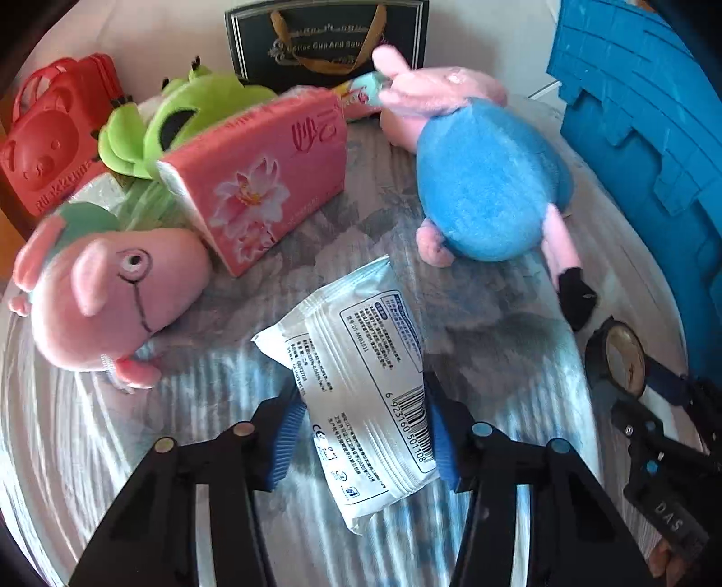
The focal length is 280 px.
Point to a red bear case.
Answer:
[53,145]

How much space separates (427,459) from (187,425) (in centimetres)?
12.7

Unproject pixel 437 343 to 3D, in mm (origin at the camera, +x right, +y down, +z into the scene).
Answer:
(44, 23, 156)

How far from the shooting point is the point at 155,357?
0.141 meters

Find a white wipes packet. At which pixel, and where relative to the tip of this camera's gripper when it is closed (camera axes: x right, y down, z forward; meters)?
(361,379), offset (0.000, -0.005, -0.023)

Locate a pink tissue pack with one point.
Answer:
(266, 179)

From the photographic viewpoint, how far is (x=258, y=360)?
0.476 ft

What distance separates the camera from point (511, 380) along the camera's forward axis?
0.145 metres

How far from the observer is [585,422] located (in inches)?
5.04

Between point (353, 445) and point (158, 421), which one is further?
point (158, 421)

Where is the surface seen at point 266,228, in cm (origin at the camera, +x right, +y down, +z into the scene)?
(-5.8, -4.6, 15.8)

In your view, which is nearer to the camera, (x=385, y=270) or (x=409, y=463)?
(x=409, y=463)

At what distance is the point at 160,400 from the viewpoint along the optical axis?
0.127m

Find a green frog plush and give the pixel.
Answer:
(179,118)

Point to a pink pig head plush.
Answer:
(104, 290)

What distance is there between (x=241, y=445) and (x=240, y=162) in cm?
12.6

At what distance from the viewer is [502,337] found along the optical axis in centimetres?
15.8

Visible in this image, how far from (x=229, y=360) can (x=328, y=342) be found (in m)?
0.072

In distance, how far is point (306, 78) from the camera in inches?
11.68

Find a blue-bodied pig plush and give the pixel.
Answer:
[478,179]

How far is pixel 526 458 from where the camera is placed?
2.51 inches

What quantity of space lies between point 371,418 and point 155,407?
13.2cm
